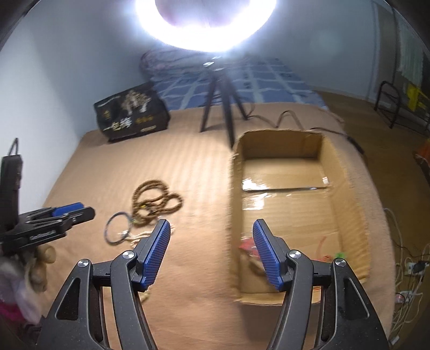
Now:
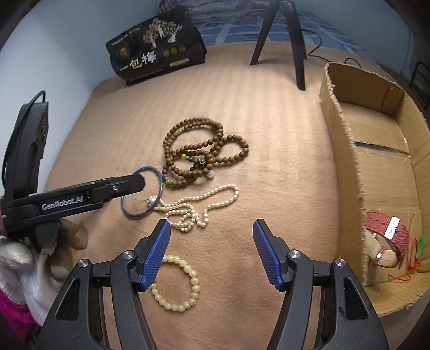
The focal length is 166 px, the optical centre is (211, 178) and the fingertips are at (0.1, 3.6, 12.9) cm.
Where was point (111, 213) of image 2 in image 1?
[97, 241]
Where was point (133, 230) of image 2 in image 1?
[112, 251]
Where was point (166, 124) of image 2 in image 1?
[136, 182]
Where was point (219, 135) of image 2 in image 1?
[166, 193]
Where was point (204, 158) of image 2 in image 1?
[156, 208]
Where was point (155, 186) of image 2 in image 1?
[126, 224]
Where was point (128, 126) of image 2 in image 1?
[110, 180]
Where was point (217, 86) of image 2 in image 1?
[172, 153]
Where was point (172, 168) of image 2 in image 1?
[137, 213]
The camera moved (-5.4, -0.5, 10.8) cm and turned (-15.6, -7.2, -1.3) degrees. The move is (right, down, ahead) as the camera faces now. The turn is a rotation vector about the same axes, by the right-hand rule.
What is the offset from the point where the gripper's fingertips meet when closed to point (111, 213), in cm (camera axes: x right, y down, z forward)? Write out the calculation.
Same point in image 1: (97, 241)
Lens distortion: too large to triangulate
Estimated depth ≈ 19.5 cm
Right of the camera ≈ -13.8 cm
Down from the camera ≈ 4.8 cm
Offset = (right, down, depth) - fingertips = (-13.8, 4.8, 19.5) - (0.1, 3.6, 12.9) = (-13.9, 1.2, 6.6) cm
Would closing now pinch that exact spot? no
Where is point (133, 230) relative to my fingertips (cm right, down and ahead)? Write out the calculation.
Same point in image 1: (112, 251)
Lens distortion: too large to triangulate
Estimated depth ≈ 17.6 cm
Right of the camera ≈ -9.4 cm
Down from the camera ≈ 6.1 cm
Offset = (right, down, depth) - fingertips = (-9.4, 6.1, 17.6) - (0.1, 3.6, 12.9) = (-9.5, 2.5, 4.7) cm
Would closing now pinch that exact spot? no
